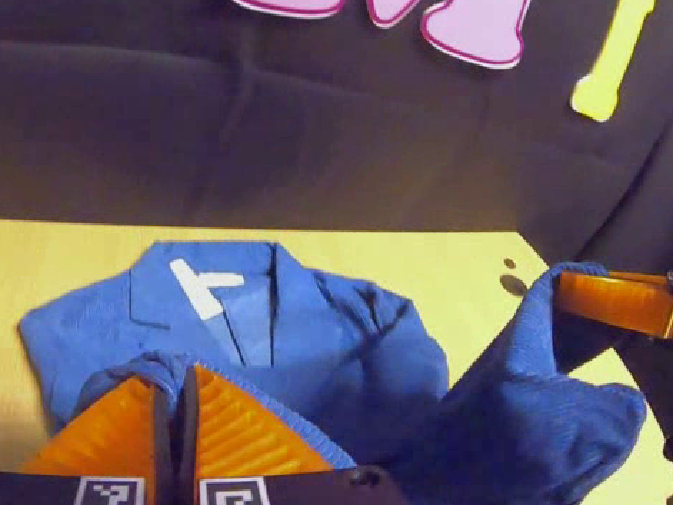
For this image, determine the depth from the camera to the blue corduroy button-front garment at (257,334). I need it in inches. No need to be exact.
about 18in
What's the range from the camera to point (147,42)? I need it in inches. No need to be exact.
about 13in
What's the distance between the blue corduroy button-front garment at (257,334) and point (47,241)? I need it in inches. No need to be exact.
about 11in
